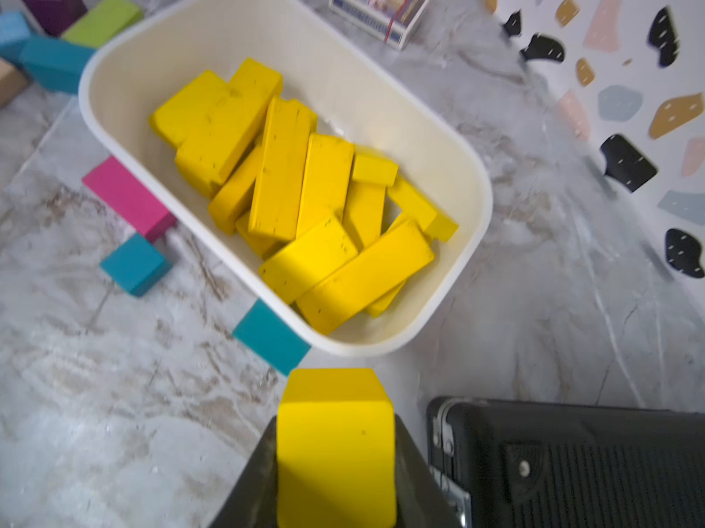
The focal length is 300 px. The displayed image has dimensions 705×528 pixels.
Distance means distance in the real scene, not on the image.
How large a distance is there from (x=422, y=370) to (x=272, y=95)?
214 mm

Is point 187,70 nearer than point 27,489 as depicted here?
No

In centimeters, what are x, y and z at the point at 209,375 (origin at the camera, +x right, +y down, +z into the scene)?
(-9.4, 6.8, 19.0)

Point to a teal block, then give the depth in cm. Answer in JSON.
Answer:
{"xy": [271, 339], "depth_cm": 18.1}

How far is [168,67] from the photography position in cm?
19.9

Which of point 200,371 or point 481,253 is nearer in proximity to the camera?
point 200,371

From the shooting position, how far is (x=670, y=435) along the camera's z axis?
0.179m

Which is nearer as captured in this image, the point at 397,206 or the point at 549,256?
the point at 397,206

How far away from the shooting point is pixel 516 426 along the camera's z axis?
0.161 m

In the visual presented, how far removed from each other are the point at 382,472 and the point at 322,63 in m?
0.250

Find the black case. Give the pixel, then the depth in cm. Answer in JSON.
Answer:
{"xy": [606, 465], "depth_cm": 16.5}

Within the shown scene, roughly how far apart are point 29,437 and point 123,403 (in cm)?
5.0

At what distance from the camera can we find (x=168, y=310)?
0.196 meters

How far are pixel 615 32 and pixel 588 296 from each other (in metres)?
0.237

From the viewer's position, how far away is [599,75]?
317 millimetres

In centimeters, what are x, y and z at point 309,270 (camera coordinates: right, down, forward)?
(-2.7, 0.4, 18.7)

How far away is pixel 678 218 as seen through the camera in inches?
12.03

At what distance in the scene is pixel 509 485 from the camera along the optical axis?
14.7 cm

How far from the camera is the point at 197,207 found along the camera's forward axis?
0.680 ft
